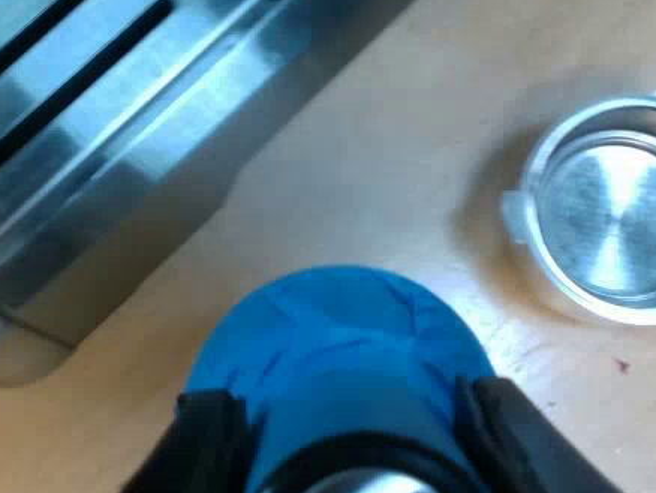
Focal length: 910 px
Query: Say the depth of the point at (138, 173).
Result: Close to 21.3cm.
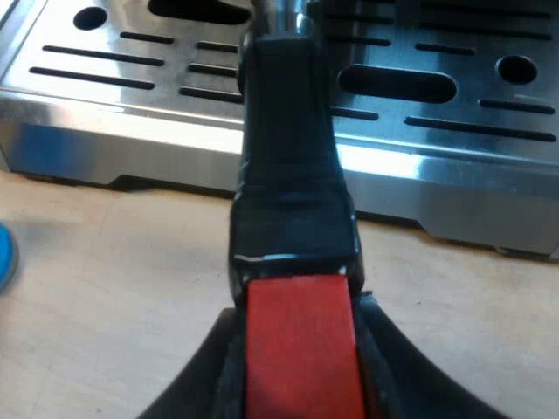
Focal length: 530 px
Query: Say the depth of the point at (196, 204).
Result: Close to 29.5cm.
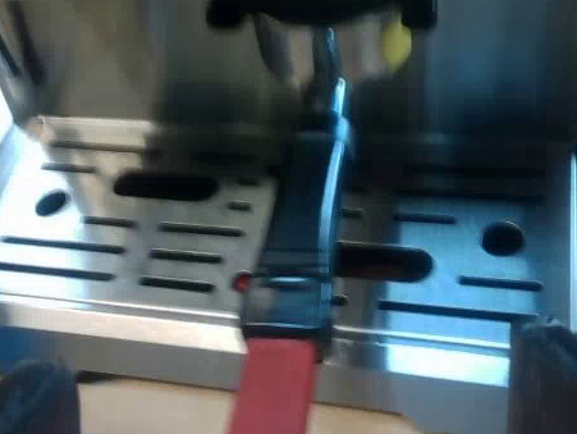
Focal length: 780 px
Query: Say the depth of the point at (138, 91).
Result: Close to 40.5cm.
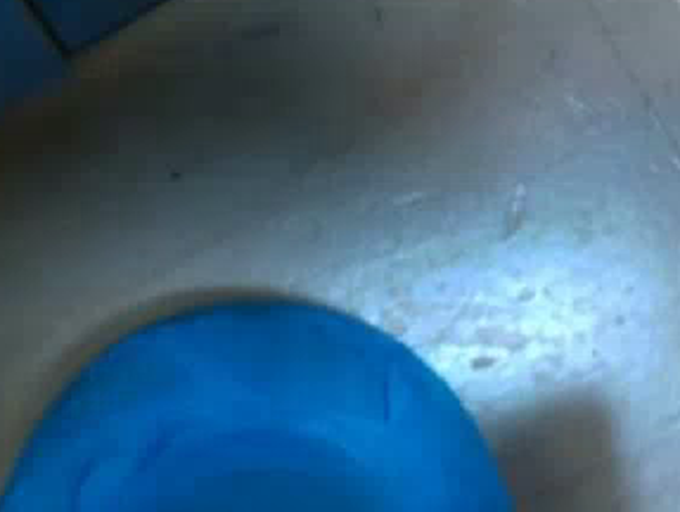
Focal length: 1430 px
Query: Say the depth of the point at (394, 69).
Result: Close to 15.1cm.
